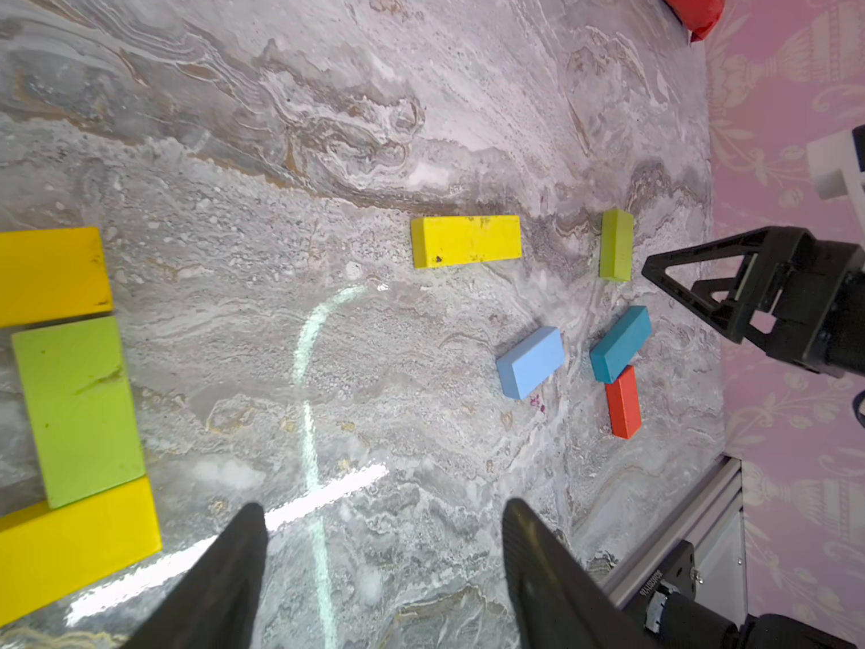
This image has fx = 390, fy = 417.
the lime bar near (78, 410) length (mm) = 60
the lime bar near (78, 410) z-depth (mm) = 139
